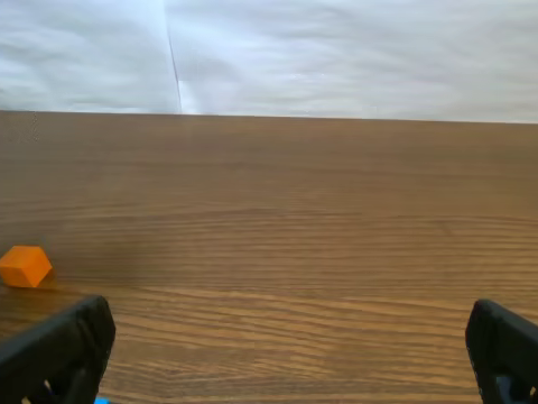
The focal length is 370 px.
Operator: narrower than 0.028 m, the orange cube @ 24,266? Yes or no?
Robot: No.
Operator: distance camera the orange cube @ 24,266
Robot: Looks like 31.6 cm.
